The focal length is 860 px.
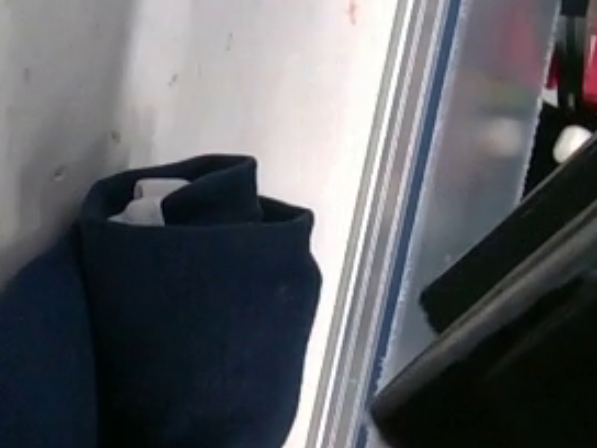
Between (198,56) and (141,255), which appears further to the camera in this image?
(198,56)

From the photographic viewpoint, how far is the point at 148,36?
14.1 centimetres

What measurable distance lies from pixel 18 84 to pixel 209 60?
0.190ft

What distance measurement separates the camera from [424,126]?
345mm

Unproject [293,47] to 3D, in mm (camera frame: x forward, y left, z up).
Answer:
(206, 2, 40)

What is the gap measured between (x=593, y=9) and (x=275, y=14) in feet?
2.314

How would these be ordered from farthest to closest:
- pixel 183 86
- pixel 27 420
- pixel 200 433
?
pixel 183 86, pixel 200 433, pixel 27 420

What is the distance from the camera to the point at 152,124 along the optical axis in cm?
14.7

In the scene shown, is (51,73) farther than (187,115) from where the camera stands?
No

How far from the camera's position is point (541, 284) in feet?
0.254

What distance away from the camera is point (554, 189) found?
0.411ft

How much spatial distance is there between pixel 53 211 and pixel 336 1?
0.424 feet

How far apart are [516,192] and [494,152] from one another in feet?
0.675

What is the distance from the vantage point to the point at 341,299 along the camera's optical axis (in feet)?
0.952

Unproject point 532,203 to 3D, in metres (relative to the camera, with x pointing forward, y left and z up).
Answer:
(0.126, -0.033, 0.003)

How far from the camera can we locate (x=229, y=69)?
174mm

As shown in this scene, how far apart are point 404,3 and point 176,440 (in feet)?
0.690

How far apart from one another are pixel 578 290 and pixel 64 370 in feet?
0.206

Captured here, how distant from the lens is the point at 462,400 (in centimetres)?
8.1

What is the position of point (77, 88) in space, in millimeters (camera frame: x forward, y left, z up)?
(124, 32, 19)

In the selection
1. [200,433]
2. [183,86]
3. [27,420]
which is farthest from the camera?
[183,86]

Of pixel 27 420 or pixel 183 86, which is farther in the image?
pixel 183 86

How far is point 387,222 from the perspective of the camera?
32.2 cm
